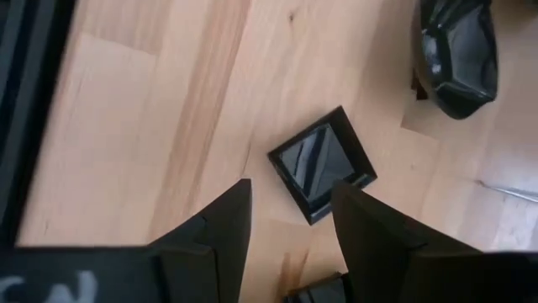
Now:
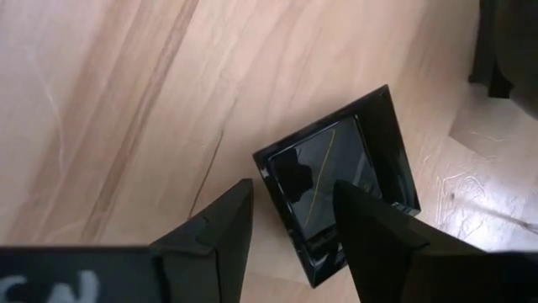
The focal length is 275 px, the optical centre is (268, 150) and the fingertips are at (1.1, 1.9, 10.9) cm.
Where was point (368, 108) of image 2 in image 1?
[334, 120]
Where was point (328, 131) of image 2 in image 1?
[314, 133]
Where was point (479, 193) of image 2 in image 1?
[432, 163]
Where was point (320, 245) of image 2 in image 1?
[316, 204]
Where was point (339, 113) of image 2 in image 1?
[316, 123]
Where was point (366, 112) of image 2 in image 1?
[334, 121]
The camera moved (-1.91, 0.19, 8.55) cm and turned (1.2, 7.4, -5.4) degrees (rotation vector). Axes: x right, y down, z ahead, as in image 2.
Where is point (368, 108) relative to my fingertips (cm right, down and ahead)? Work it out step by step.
Match in image 1: (334, 120)
Lens distortion: small
With the camera's turn undone = (334, 120) rotated by (-1.2, -7.4, 5.4) degrees = (300, 131)
Disparity in x = 300 − 368 = -68 px
Pixels from centre = 300 − 268 = 32 px
Depth = (focal length × move right − pixels from centre × move ahead) ÷ disparity = (275 × (-1.91) − 32 × 8.55) ÷ (-68) = (-525.25 − 273.6) ÷ (-68) = -798.85 ÷ (-68) = 11.7 cm
Right of the camera = (x − centre x) × depth ÷ focal length = (368 − 268) × 11.7 ÷ 275 = 4.3 cm
Down from the camera = (y − centre y) × depth ÷ focal length = (108 − 150) × 11.7 ÷ 275 = -1.8 cm
From the fingertips = (right, down, depth) − fingertips = (4.3, -1.8, 11.7) − (1.1, 1.9, 10.9) = (3.2, -3.7, 0.8) cm
Between the fingers? no
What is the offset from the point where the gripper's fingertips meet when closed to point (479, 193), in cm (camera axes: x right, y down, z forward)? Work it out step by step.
Match in image 1: (432, 163)
Lens distortion: small
With the camera's turn undone = (432, 163) rotated by (-1.2, -7.4, 5.4) degrees = (385, 181)
Disparity in x = 385 − 479 = -94 px
Pixels from centre = 385 − 268 = 117 px
Depth = (focal length × move right − pixels from centre × move ahead) ÷ disparity = (275 × (-1.91) − 117 × 8.55) ÷ (-94) = (-525.25 − 1000.35) ÷ (-94) = -1525.6 ÷ (-94) = 16.2 cm
Right of the camera ≈ 12.6 cm
Down from the camera ≈ 2.5 cm
From the fingertips = (right, down, depth) − fingertips = (12.6, 2.5, 16.2) − (1.1, 1.9, 10.9) = (11.5, 0.6, 5.3) cm
Between the fingers? no
